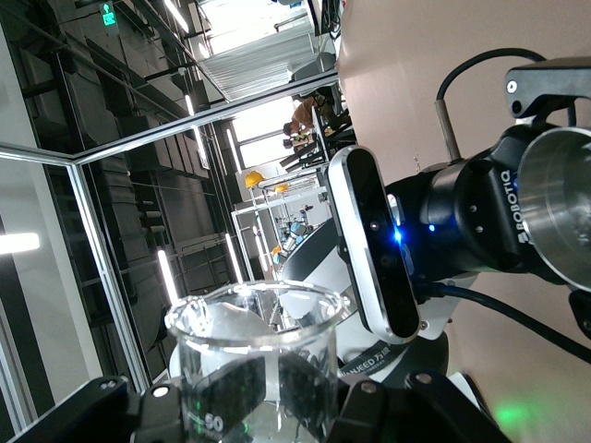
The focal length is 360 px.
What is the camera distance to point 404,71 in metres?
0.672

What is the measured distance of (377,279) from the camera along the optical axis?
23.0 cm

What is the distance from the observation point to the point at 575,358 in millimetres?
393

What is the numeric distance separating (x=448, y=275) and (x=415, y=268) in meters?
0.024

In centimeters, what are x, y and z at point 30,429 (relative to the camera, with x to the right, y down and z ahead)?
(-6.2, 4.8, 8.2)

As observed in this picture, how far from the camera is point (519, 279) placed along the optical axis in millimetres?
466

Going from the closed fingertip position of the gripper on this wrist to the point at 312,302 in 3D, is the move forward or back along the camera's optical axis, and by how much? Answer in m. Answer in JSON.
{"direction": "back", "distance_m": 0.036}

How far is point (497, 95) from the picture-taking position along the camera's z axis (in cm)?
39.7

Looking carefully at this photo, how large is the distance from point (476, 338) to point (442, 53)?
1.723ft

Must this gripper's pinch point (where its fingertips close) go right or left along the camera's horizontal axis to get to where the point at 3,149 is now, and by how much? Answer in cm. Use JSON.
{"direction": "left", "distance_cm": 96.6}

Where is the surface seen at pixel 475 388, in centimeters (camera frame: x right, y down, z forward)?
(38.9, 36.2, 77.6)

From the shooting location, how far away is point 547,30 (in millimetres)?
302

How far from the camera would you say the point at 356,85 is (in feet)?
3.744

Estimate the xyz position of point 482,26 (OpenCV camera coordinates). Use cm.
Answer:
(20.3, -21.6, 38.9)

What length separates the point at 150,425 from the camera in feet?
0.309

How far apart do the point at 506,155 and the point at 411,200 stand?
7.4 cm

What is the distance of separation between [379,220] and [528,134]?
96 millimetres

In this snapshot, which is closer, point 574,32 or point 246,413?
point 246,413

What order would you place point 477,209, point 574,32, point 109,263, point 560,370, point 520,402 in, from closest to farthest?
point 477,209 < point 574,32 < point 560,370 < point 520,402 < point 109,263

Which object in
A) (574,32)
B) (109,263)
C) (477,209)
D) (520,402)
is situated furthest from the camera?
(109,263)

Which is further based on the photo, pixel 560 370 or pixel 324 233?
pixel 560 370

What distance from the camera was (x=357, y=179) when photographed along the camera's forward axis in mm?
241

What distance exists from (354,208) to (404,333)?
87mm

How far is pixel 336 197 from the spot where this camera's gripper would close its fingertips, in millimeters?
126

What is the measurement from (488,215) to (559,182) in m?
0.055

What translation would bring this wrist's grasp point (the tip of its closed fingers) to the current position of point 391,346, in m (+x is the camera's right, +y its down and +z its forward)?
(0.100, 0.056, 0.170)

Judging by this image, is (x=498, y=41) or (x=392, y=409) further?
(x=498, y=41)
